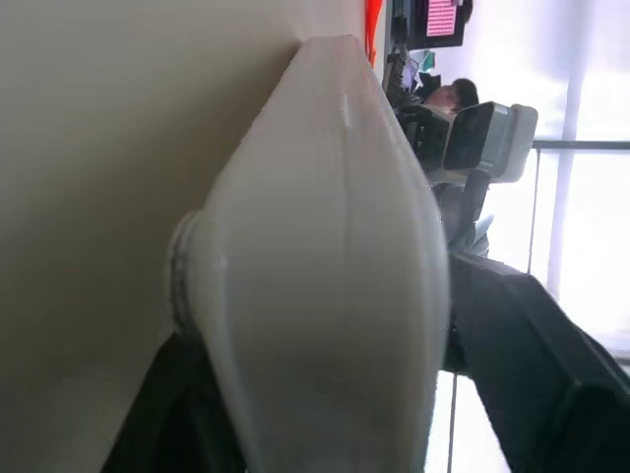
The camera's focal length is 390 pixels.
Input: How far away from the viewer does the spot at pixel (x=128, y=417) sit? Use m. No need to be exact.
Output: Around 0.06 meters.
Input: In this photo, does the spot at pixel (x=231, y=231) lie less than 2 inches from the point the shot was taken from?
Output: nope
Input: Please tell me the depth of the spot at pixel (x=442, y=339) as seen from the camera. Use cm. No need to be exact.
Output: 7 centimeters or so.
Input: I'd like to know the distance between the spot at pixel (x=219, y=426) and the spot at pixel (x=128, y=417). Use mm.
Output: Somewhere around 15 millimeters.
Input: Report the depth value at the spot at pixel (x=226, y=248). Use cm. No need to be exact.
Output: About 7 centimeters from the camera.
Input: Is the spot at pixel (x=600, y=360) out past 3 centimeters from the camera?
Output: yep
